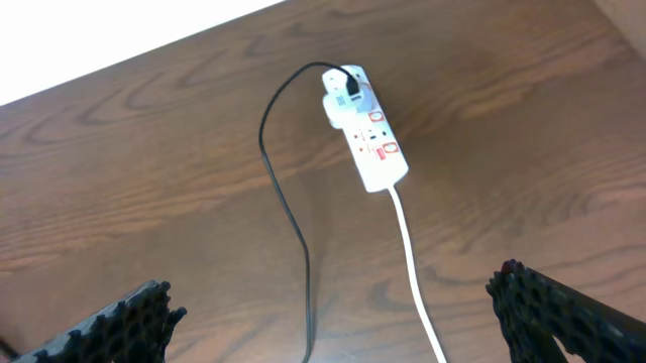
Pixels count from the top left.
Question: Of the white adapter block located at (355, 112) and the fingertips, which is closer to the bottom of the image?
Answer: the fingertips

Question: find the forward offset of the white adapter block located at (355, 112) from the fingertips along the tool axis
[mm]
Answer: 391 millimeters

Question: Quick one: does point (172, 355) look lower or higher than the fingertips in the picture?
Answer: lower

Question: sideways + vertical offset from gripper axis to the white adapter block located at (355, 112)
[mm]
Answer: 48 millimeters right, 35 millimeters down

